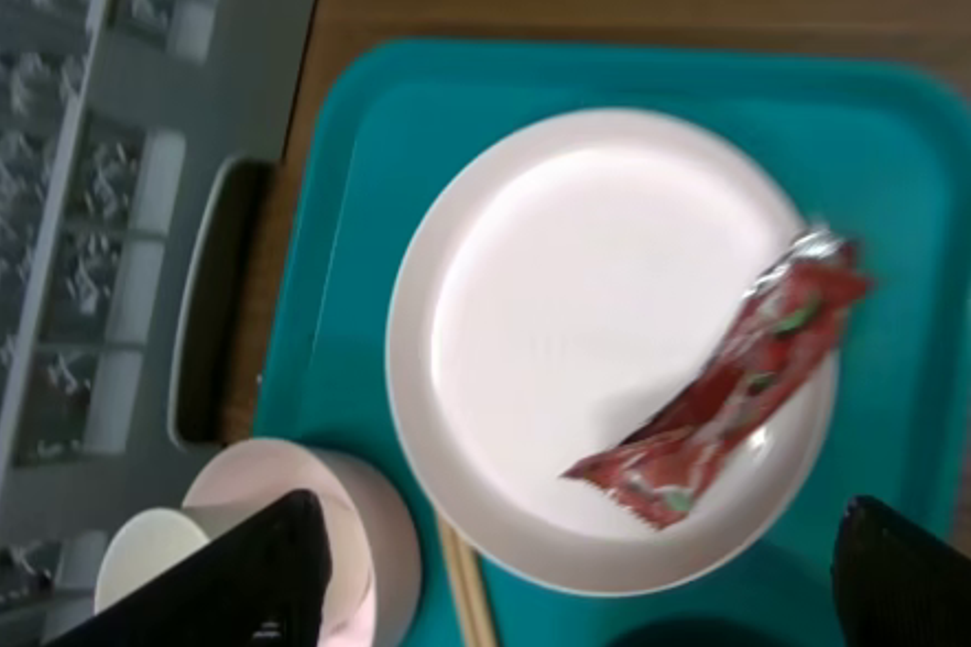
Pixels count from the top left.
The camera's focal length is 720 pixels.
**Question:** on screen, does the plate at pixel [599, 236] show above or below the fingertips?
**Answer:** Above.

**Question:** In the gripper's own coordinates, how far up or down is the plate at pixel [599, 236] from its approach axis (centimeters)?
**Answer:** 3.9 cm down.

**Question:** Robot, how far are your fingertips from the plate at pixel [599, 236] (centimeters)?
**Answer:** 20.8 cm.

